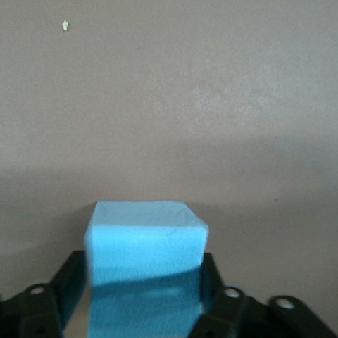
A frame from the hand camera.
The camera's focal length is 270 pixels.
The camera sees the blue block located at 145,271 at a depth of 0.14 m.
